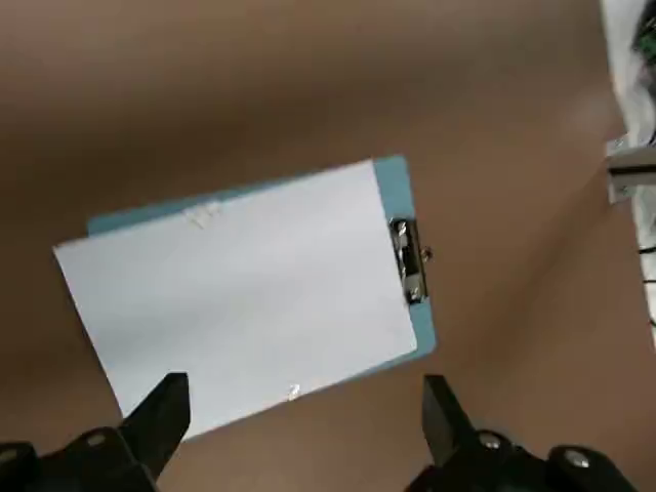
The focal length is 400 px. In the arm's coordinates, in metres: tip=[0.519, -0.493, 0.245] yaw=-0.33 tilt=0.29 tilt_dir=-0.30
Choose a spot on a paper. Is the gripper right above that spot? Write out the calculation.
Paper: pixel (274, 301)
Where the gripper would land: (254, 275)
Gap right in the image ≈ 0.019 m
Gap up in the image ≈ -0.028 m
Image right, in the arm's axes = (cos(yaw), sin(yaw)) = (cos(-0.33), sin(-0.33)) = (0.946, -0.324)
Image up, in the arm's axes = (-sin(yaw), cos(yaw)) = (0.324, 0.946)
Move = gap right · image right + gap up · image up = 0.019 · (0.946, -0.324) + (-0.028) · (0.324, 0.946) = (0.009, -0.033) m
Target = tip + move = (0.519, -0.493) + (0.009, -0.033) = (0.528, -0.526) m
Length of the move = √(0.009² + (-0.033)²) = 0.034 m
Lined up (within 0.02 m)? 0.034 ≥ 0.02, so no
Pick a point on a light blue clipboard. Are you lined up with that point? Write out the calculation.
Light blue clipboard: pixel (393, 174)
Where the gripper would land: (254, 275)
Gap right in the image ≈ 0.145 m
Gap up in the image ≈ 0.099 m
Image right, in the arm's axes = (cos(yaw), sin(yaw)) = (cos(-0.33), sin(-0.33)) = (0.946, -0.324)
Image up, in the arm's axes = (-sin(yaw), cos(yaw)) = (0.324, 0.946)
Move = gap right · image right + gap up · image up = 0.145 · (0.946, -0.324) + 0.099 · (0.324, 0.946) = (0.169, 0.047) m
Target = tip + move = (0.519, -0.493) + (0.169, 0.047) = (0.688, -0.446) m
Length of the move = √(0.169² + 0.047²) = 0.175 m
Lined up (within 0.02 m)? 0.175 ≥ 0.02, so no
